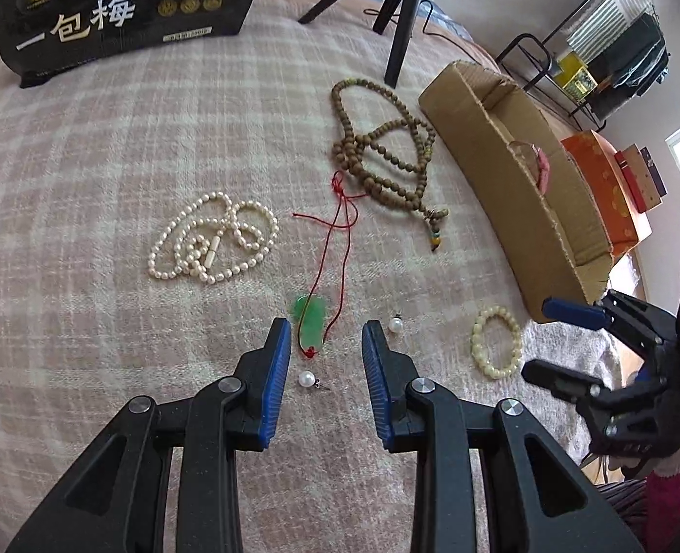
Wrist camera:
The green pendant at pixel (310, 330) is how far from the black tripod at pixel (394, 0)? Looks like 37.4 cm.
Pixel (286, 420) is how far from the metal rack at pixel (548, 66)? Looks like 201.2 cm.
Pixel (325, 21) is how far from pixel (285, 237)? Looks like 30.2 cm.
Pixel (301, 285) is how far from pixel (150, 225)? Looks like 9.0 cm.
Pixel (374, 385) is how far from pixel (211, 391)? Looks like 5.0 cm.
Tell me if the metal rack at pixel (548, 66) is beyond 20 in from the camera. yes
